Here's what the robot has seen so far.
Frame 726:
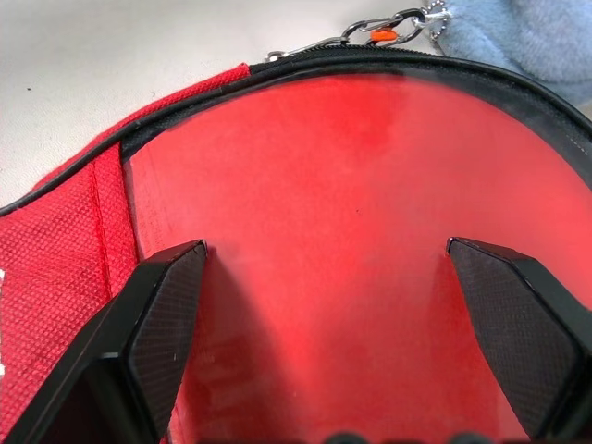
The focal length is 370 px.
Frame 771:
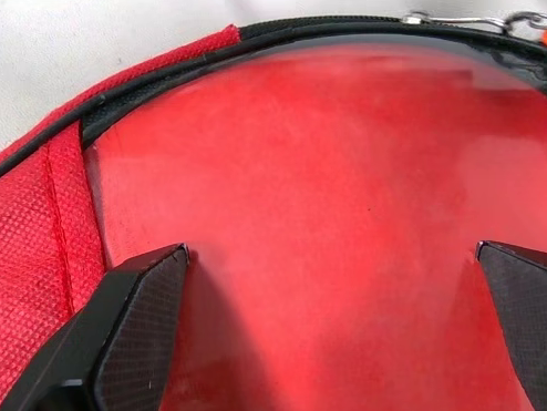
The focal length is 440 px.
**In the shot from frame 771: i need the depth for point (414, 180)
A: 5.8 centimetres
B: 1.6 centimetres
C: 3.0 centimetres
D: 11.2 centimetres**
D

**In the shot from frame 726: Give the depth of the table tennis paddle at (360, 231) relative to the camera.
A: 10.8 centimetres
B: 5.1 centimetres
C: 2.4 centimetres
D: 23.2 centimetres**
A

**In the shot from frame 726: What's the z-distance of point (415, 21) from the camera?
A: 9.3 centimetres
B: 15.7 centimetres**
B

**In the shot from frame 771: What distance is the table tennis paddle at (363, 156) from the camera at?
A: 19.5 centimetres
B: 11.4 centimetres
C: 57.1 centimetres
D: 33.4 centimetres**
B

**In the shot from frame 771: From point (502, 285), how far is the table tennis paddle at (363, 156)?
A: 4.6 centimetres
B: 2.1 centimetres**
A

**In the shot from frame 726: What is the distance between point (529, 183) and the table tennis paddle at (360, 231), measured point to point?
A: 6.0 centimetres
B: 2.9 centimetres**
A

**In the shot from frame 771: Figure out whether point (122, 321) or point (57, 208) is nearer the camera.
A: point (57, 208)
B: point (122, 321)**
B

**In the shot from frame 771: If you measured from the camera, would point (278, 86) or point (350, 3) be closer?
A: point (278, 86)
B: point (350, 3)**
A

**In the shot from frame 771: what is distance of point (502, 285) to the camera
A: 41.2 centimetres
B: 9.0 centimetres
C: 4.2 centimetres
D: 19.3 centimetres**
B

